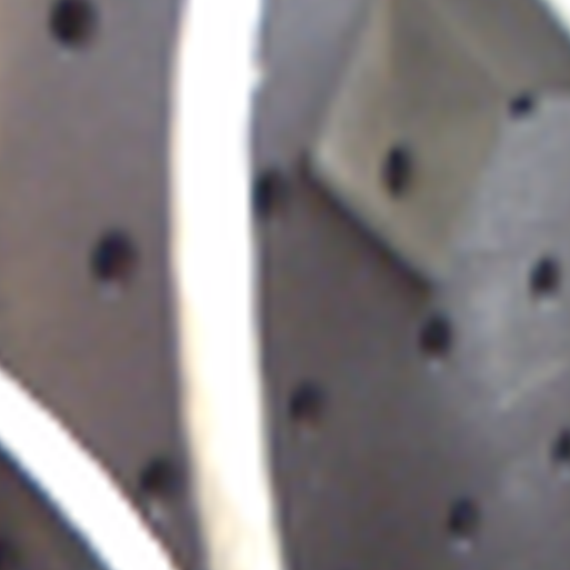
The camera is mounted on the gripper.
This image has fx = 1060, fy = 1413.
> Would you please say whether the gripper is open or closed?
I can't tell whether the gripper is open or closed, as no fingers or jaws can be clearly made out.
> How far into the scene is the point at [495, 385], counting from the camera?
17.4 centimeters
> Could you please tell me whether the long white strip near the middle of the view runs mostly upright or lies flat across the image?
Mostly upright
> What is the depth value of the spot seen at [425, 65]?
16.0 centimeters
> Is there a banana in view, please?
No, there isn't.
